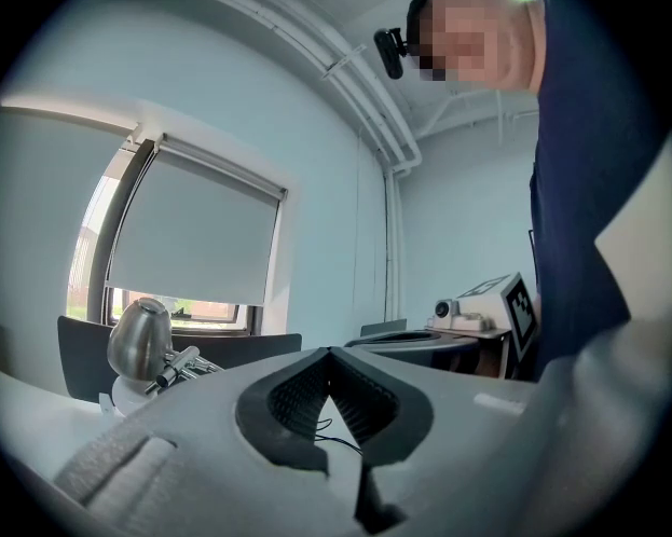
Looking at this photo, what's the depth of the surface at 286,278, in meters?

0.719 m.

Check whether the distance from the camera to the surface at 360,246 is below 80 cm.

No.

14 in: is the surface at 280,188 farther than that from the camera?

Yes.

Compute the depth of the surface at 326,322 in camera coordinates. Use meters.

0.858 m.

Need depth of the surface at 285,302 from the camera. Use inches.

27.2 in.

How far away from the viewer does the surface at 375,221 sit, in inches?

56.7 in.

